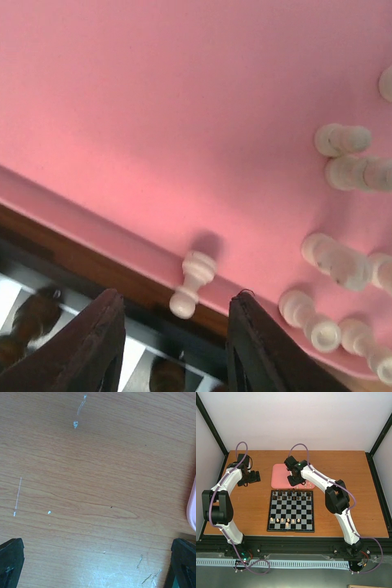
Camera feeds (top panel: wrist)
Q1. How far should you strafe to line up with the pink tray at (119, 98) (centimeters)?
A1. 2.9 centimeters to the left

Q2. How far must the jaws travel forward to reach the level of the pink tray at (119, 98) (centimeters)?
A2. About 8.1 centimeters

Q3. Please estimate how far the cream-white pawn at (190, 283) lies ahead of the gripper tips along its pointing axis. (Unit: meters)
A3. About 0.040 meters

